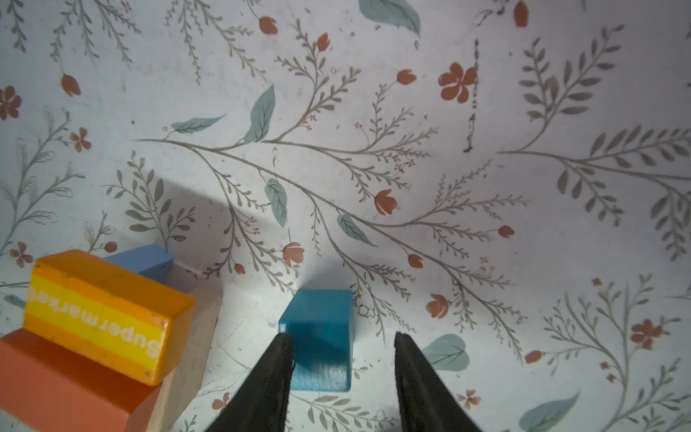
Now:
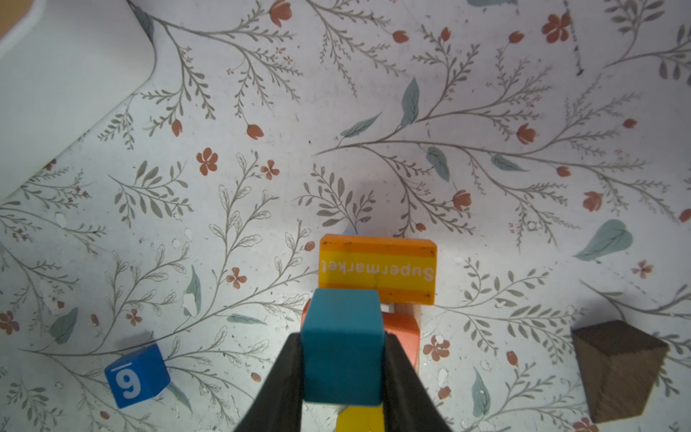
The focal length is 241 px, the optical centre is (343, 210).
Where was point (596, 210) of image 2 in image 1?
[438, 317]
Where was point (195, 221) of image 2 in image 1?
out of view
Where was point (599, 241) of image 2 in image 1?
[432, 353]
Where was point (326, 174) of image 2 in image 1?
[145, 169]
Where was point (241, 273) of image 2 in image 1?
[27, 251]
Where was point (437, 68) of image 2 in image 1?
[303, 82]
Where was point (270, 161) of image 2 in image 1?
[82, 129]
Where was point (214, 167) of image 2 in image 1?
[15, 114]
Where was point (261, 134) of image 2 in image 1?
[78, 92]
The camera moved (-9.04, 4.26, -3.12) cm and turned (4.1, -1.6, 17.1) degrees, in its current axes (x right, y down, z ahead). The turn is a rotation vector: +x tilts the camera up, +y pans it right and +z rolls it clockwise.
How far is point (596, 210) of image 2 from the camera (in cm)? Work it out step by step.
In image 1: (438, 317)
Lens distortion: small
With the camera's turn undone = (438, 317) rotated by (-4.1, 1.6, -17.1) degrees = (480, 304)
Parallax in x = 480 - 596 = -116 px
Pixels from centre = 480 - 343 = 137 px
Depth = (focal length * move right - pixels from centre * move ahead) / parallax = (241 * (-9.04) - 137 * (-3.12)) / (-116) = (-2178.64 - (-427.44)) / (-116) = -1751.2 / (-116) = 15.1 cm
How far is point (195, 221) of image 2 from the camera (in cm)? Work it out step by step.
In image 1: out of view, so can't triangulate
Depth: about 17.2 cm
